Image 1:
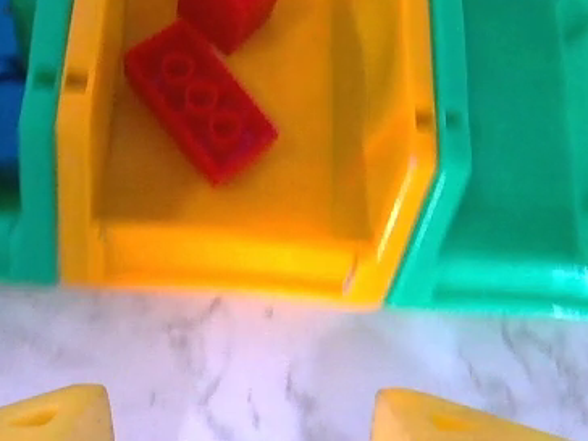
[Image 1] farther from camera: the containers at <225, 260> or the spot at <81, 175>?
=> the containers at <225, 260>
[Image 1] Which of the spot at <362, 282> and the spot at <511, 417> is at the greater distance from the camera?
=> the spot at <511, 417>
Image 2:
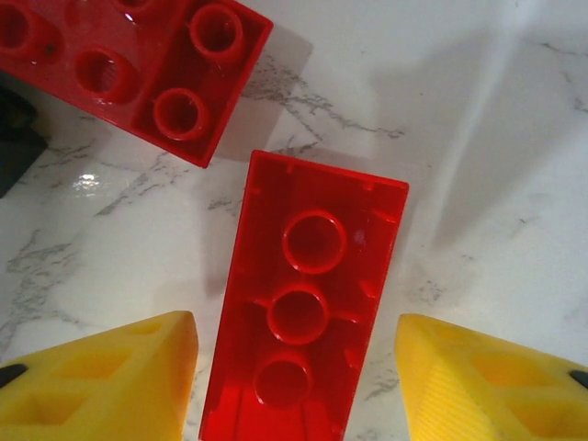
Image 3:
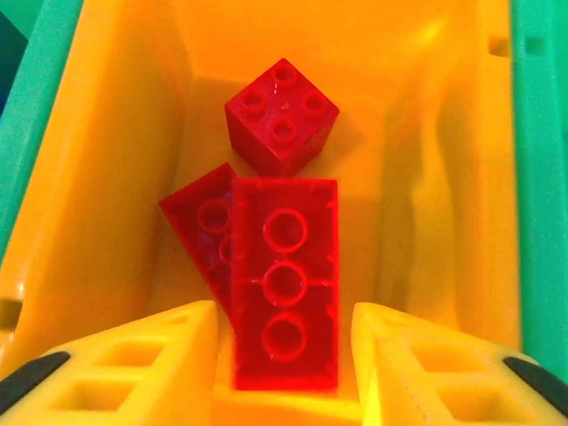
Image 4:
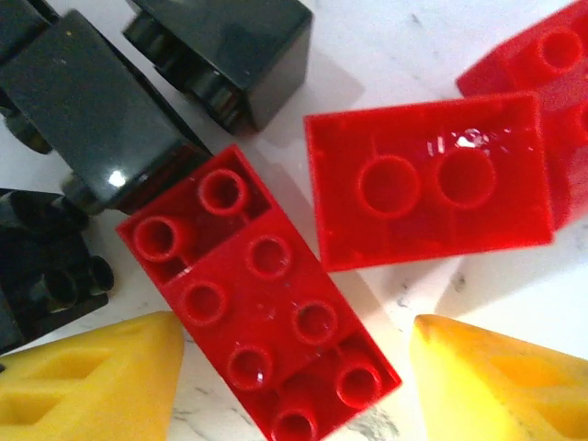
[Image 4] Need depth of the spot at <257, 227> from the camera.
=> approximately 7.0 centimetres
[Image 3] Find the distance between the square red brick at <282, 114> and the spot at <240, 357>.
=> approximately 8.3 centimetres
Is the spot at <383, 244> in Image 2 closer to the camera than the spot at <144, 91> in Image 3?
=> yes
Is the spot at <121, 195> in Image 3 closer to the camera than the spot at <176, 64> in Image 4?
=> no
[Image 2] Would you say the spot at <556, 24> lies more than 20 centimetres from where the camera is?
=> no
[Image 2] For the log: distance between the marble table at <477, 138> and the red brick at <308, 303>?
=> approximately 6.2 centimetres
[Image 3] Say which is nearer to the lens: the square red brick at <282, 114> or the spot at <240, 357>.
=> the spot at <240, 357>
